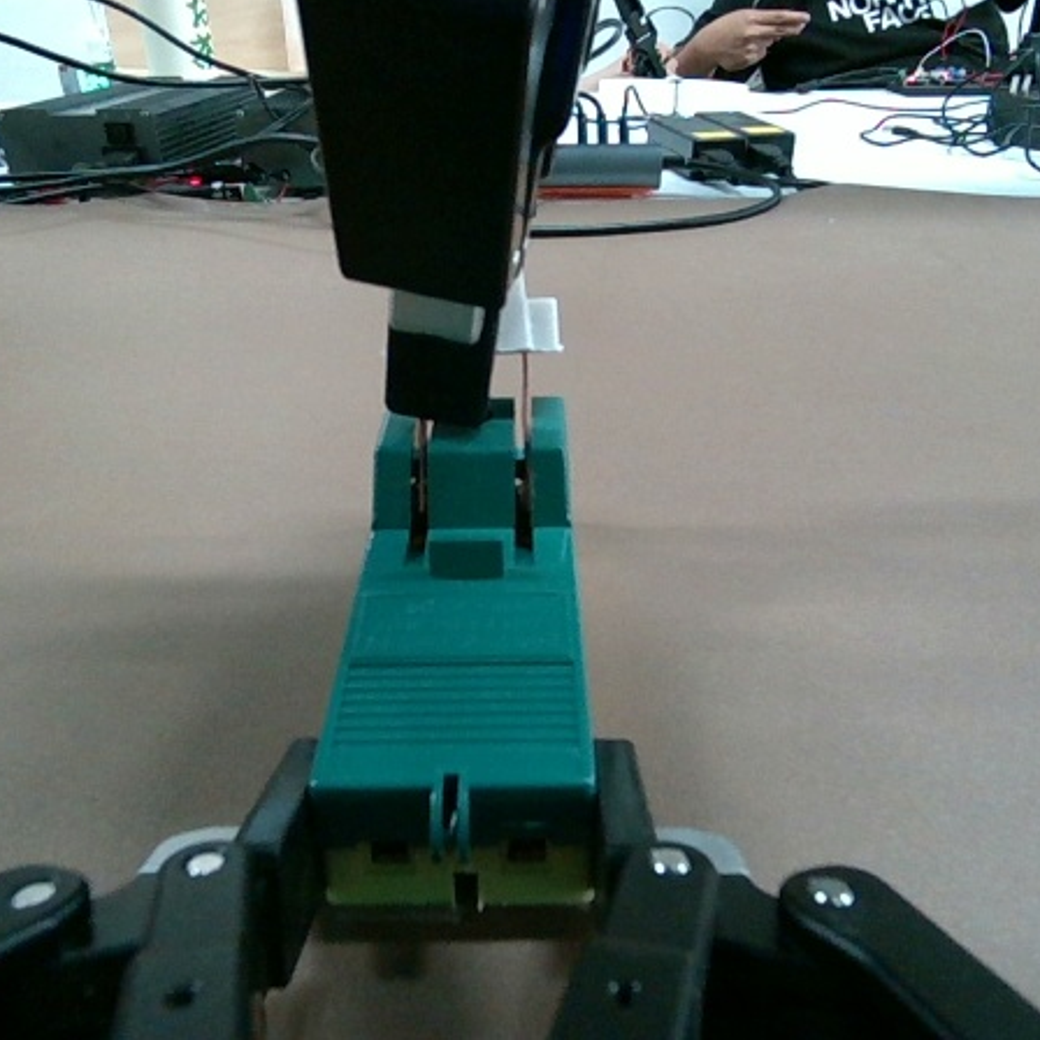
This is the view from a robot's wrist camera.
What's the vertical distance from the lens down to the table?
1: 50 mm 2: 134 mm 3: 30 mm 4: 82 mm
2
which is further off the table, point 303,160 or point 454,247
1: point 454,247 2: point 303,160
1
